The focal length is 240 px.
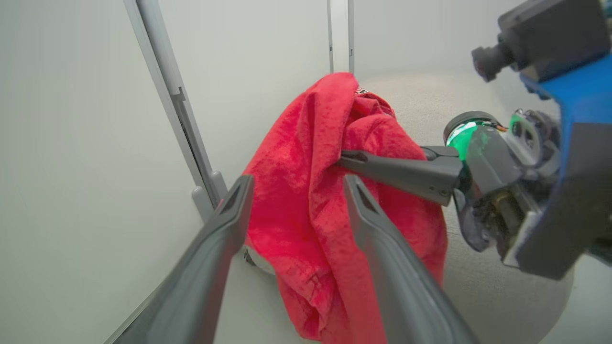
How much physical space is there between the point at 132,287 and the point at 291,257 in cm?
56.6

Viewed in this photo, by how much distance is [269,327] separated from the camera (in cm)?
54.0

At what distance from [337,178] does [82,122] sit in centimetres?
49.5

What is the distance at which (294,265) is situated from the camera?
0.161m

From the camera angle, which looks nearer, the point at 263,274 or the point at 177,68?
the point at 177,68

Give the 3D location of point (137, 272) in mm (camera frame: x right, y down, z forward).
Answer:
(-384, 248, 527)

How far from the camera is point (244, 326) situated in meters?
0.551

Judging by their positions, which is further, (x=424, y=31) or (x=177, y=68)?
(x=424, y=31)

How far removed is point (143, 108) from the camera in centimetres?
50.1

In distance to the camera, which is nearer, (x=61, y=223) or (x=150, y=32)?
(x=61, y=223)

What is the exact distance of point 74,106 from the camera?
1.290 ft

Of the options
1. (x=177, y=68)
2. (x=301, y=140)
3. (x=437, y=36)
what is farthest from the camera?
(x=437, y=36)

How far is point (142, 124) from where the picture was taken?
50.5 centimetres

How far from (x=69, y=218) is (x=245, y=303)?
0.424m

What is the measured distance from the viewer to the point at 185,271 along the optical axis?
6.3 cm

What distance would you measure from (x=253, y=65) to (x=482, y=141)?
80.7 cm

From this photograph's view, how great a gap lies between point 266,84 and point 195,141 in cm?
37.9

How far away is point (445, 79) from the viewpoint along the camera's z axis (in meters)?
0.878

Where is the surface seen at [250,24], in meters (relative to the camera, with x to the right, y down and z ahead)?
(-0.178, -0.470, 0.770)

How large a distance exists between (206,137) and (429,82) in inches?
31.14

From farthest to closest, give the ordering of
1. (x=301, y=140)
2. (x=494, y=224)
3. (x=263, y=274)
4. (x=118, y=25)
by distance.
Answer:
1. (x=263, y=274)
2. (x=118, y=25)
3. (x=301, y=140)
4. (x=494, y=224)

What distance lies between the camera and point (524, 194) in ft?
0.323

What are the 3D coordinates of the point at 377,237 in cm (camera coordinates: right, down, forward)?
(2.1, 2.1, 6.8)
